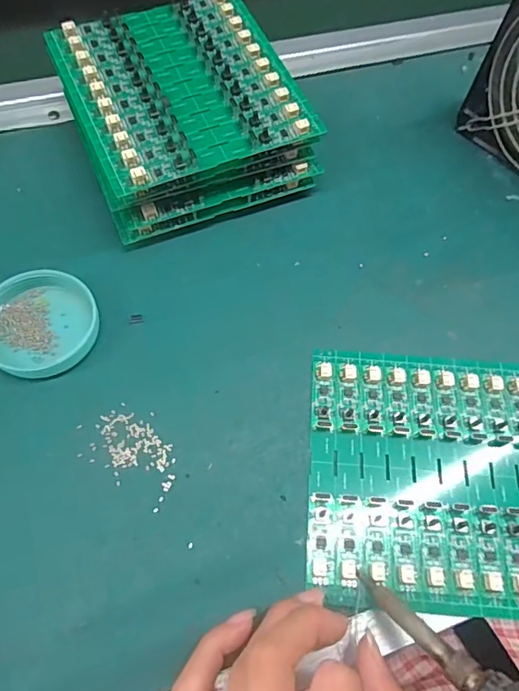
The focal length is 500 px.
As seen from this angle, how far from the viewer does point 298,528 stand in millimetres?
258

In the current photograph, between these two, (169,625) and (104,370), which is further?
(104,370)

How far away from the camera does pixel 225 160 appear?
0.297 metres

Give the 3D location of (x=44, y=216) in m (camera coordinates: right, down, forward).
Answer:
(-0.146, -0.088, 0.339)

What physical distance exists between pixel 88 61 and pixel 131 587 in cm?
30.7

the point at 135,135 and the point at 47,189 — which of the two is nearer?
the point at 135,135

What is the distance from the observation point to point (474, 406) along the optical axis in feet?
0.943

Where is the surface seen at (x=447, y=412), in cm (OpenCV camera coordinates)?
(10.7, 3.8, 28.5)

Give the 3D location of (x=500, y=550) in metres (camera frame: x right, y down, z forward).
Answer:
(0.122, 0.104, 0.254)

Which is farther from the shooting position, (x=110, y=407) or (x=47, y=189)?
(x=47, y=189)

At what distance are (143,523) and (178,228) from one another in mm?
182

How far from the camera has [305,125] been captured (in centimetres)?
30.5

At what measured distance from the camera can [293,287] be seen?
32.1cm

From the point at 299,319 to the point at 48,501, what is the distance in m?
0.172

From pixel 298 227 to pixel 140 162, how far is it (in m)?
0.112

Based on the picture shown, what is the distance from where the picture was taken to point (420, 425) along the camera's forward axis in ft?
0.921

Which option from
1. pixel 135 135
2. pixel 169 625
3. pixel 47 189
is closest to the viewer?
pixel 169 625

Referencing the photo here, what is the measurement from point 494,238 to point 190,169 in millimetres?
212

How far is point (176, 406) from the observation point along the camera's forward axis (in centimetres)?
28.3

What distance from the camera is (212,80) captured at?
12.57 inches

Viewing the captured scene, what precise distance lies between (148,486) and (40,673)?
92mm

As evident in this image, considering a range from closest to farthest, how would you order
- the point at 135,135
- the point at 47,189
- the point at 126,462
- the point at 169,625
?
the point at 169,625 → the point at 126,462 → the point at 135,135 → the point at 47,189

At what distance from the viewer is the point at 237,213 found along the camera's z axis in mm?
340
